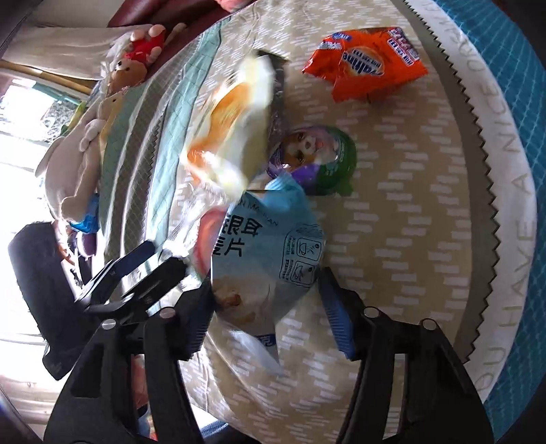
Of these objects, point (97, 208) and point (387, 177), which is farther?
point (97, 208)

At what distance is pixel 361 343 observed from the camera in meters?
0.063

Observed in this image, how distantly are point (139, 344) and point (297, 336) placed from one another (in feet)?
0.312

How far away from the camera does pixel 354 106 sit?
122 mm

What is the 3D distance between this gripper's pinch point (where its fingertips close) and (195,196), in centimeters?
11.0

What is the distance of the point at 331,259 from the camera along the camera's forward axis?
0.119 meters

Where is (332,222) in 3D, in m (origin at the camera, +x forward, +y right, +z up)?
(0.122, 0.037, -0.001)

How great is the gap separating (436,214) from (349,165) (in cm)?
6.1

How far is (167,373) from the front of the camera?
4.5 cm

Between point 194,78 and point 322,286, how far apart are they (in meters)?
0.318

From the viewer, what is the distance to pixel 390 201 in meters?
0.105

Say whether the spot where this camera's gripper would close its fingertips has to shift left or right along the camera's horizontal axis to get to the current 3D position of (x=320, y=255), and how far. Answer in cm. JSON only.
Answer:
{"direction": "right", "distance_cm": 2.6}

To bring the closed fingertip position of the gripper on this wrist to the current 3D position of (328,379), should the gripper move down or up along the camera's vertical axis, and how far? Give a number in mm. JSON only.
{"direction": "down", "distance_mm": 65}

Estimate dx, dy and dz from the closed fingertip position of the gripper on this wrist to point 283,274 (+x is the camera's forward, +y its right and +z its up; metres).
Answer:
(-0.029, 0.006, 0.011)

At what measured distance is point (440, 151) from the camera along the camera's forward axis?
0.295 ft

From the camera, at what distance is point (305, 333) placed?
0.388 ft

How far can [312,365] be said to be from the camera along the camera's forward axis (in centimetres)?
11.1

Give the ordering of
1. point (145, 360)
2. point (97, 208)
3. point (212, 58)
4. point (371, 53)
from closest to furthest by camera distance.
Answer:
point (145, 360)
point (371, 53)
point (212, 58)
point (97, 208)

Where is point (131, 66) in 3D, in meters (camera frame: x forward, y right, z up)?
(0.499, -0.524, 0.585)

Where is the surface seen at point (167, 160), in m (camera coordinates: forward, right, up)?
(0.234, -0.128, 0.076)

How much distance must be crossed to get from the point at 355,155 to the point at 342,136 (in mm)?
16

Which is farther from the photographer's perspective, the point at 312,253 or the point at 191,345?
the point at 312,253

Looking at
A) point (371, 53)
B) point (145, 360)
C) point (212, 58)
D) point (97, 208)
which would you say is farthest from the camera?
point (97, 208)

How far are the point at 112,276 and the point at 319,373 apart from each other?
8.69 inches

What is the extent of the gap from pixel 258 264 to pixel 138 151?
35.4 centimetres

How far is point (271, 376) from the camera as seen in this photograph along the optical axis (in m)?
0.123

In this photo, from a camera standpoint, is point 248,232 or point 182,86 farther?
point 182,86
